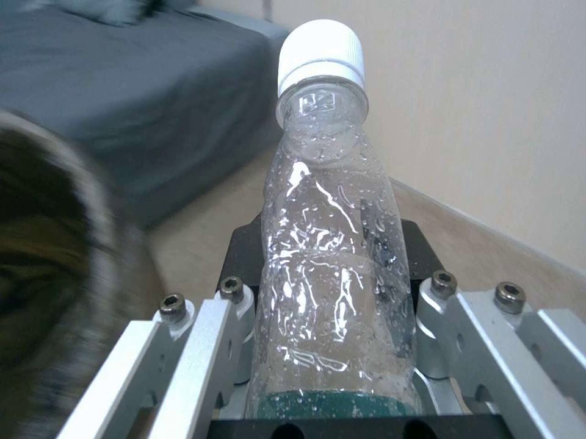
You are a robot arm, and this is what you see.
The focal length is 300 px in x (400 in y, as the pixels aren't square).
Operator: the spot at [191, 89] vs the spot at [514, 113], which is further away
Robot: the spot at [191, 89]
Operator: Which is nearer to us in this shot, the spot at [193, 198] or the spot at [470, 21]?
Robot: the spot at [470, 21]
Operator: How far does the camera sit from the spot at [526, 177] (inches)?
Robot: 24.2 inches
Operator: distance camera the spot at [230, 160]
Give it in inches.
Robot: 33.5 inches
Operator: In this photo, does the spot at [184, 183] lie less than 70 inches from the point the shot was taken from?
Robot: yes
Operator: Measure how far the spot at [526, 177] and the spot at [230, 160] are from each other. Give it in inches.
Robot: 28.0 inches
